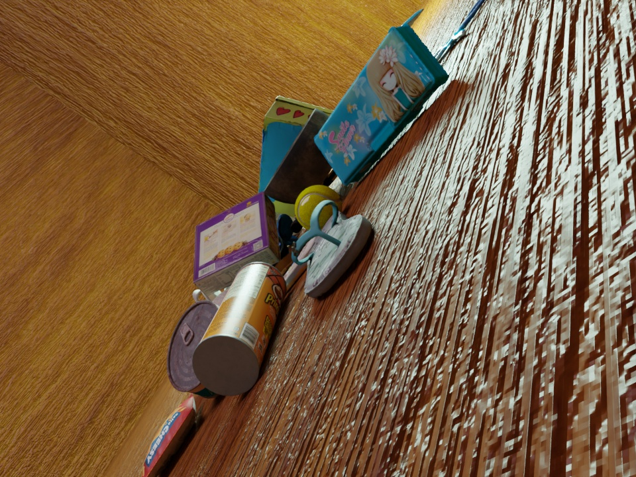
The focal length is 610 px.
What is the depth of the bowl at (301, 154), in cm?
99.6
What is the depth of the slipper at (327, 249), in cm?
68.4
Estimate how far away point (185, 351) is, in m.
0.830
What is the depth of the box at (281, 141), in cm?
116.7
